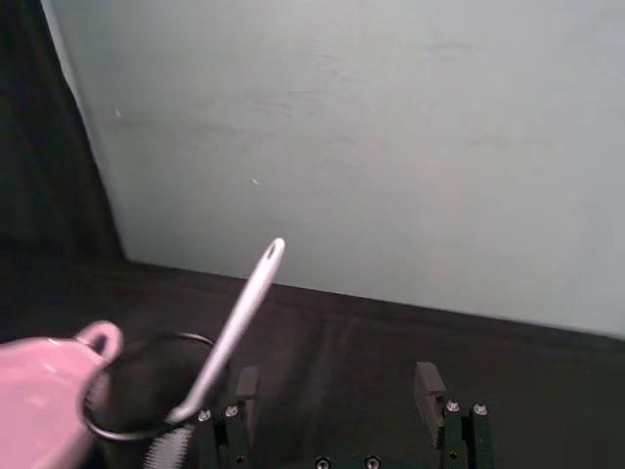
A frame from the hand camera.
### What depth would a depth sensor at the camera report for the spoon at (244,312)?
I'd estimate 24.0 centimetres.

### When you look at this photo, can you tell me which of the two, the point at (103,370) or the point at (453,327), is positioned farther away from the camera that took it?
Probably the point at (453,327).

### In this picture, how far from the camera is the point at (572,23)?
That's 54.3 centimetres.

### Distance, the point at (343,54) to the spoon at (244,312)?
About 55.6 centimetres.

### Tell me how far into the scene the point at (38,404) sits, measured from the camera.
Its depth is about 33.3 centimetres.

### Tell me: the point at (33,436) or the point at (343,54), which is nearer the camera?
Closer: the point at (33,436)

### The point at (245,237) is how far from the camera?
The depth is 88.7 centimetres.

